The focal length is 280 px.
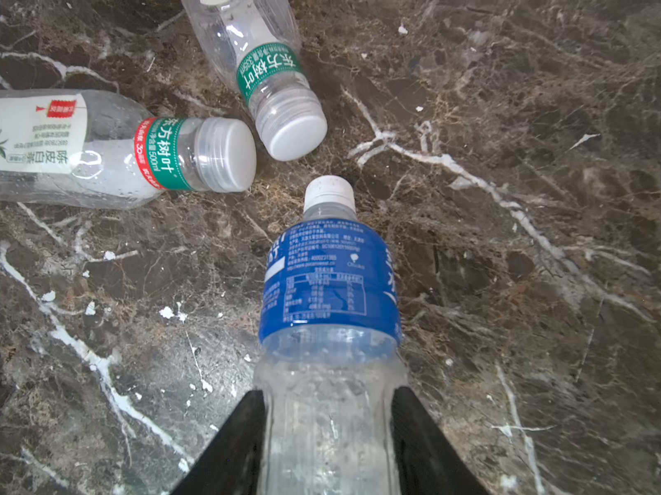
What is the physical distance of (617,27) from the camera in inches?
6.93

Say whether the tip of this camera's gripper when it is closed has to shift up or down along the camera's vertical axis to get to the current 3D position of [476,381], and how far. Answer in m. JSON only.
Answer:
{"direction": "down", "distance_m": 0.026}

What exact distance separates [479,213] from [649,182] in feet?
0.321

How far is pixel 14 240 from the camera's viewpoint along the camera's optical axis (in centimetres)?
22.2

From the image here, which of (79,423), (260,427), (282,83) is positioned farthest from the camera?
(79,423)

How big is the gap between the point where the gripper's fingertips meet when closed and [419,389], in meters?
0.100

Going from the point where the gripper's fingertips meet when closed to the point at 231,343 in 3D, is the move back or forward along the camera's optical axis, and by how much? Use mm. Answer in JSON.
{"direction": "forward", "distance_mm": 95}

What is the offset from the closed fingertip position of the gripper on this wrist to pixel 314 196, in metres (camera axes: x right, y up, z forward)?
(-0.008, 0.076, 0.061)

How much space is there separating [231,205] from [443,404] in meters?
0.185

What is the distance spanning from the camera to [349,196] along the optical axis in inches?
6.27

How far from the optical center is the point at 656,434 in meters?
0.153

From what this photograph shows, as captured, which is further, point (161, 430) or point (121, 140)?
point (161, 430)

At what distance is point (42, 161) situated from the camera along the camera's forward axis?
151mm

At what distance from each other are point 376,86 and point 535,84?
102 millimetres

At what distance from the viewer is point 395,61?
7.61 inches

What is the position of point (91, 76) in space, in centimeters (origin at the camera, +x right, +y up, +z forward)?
(-19.8, 13.2, 22.7)

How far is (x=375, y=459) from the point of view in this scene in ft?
0.241

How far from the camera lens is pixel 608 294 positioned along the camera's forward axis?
0.534 feet

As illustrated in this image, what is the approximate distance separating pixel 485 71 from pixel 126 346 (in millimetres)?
308

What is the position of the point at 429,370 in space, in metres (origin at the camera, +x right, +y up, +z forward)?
(0.061, -0.071, 0.172)

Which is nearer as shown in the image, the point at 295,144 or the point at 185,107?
the point at 295,144

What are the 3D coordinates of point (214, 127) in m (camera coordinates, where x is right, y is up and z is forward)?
(-0.064, 0.062, 0.152)

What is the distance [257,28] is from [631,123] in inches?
9.04

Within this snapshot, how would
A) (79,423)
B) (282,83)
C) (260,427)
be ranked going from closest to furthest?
(260,427), (282,83), (79,423)

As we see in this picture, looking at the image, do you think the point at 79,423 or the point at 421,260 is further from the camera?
the point at 79,423

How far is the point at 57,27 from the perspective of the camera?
0.777 feet
